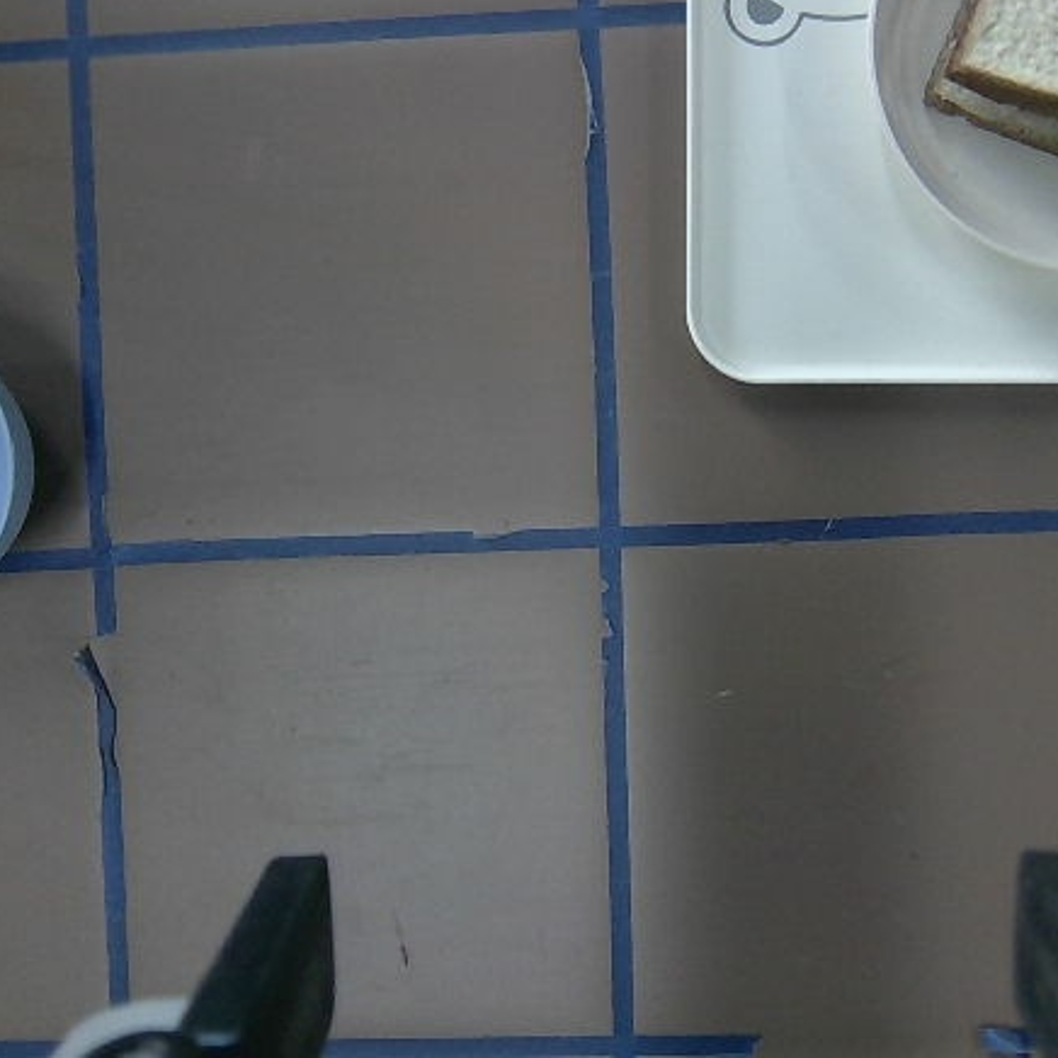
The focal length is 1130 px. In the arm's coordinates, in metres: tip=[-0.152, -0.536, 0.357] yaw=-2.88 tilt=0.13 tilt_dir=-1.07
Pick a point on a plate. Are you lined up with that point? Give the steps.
Plate: at (1047, 209)
Going straight down, the gripper lands at: (637, 616)
Error right in the image ≈ 0.190 m
Error up in the image ≈ 0.181 m
Image right, in the arm's axes = (cos(yaw), sin(yaw)) = (cos(-2.88), sin(-2.88)) = (-0.966, -0.259)
Image up, in the arm's axes = (-sin(yaw), cos(yaw)) = (0.259, -0.966)
Move = error right × image right + error up × image up = 0.190 × (-0.966, -0.259) + 0.181 × (0.259, -0.966) = (-0.137, -0.224) m
New position = tip + move = (-0.152, -0.536) + (-0.137, -0.224) = (-0.289, -0.760) m
Length of the move = √((-0.137)² + (-0.224)²) = 0.263 m
Lined up (within 0.02 m)? 0.263 ≥ 0.02, so no
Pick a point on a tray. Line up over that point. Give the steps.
Tray: at (831, 275)
Going straight down, the gripper lands at: (637, 616)
Error right in the image ≈ 0.092 m
Error up in the image ≈ 0.154 m
Image right, in the arm's axes = (cos(yaw), sin(yaw)) = (cos(-2.88), sin(-2.88)) = (-0.966, -0.259)
Image up, in the arm's axes = (-sin(yaw), cos(yaw)) = (0.259, -0.966)
Move = error right × image right + error up × image up = 0.092 × (-0.966, -0.259) + 0.154 × (0.259, -0.966) = (-0.049, -0.173) m
New position = tip + move = (-0.152, -0.536) + (-0.049, -0.173) = (-0.201, -0.709) m
Length of the move = √((-0.049)² + (-0.173)²) = 0.180 m
Lined up to begin with (within 0.02 m)? 0.180 ≥ 0.02, so no
